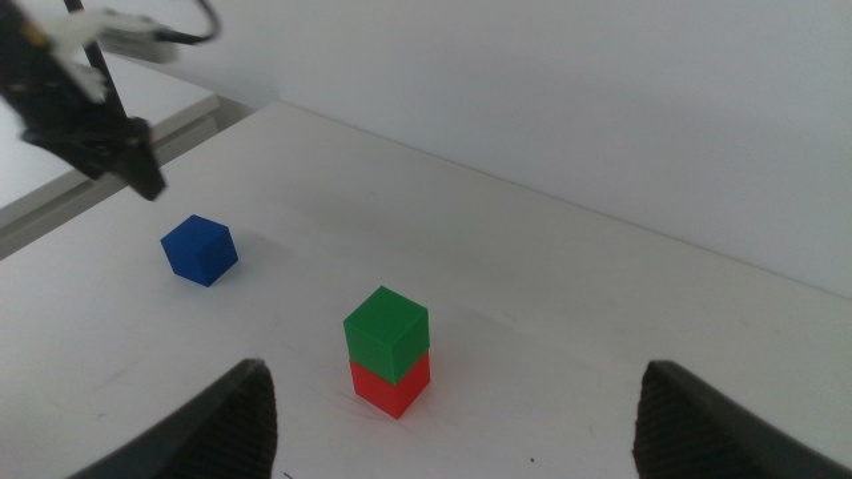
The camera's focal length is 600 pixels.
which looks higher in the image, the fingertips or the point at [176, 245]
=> the point at [176, 245]
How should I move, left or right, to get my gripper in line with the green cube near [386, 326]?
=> left
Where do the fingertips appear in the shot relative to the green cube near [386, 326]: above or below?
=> below
